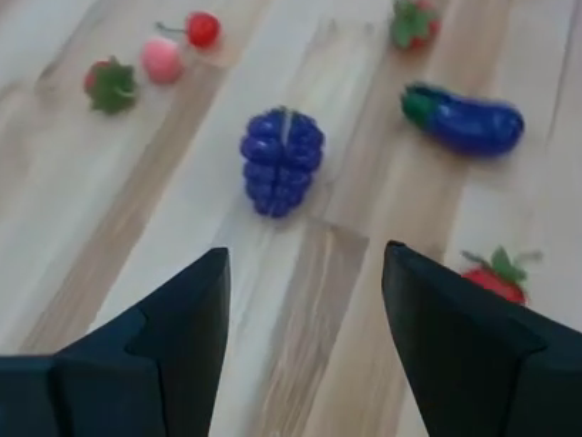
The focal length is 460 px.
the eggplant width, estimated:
0.034 metres
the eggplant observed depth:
0.277 metres
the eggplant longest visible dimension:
0.071 metres
